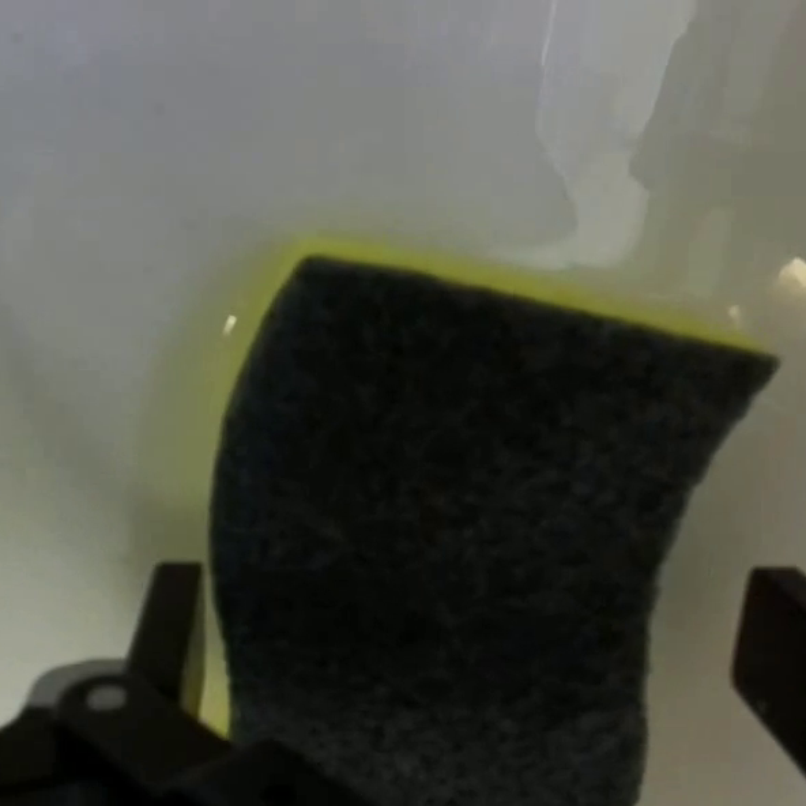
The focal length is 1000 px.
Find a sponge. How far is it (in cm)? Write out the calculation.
Location: (475, 430)
Edges: (215, 462), (653, 604)
Apparent span = sqrt((653 - 215)**2 + (604 - 462)**2) = 460 px
Real span ~ 7.2 cm
Distance from the camera = focal length * real span / apparent span = 1000 * 7.2 / 460 = 15.7 cm
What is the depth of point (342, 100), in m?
0.147
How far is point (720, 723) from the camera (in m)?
0.185
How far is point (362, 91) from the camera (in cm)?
14.7
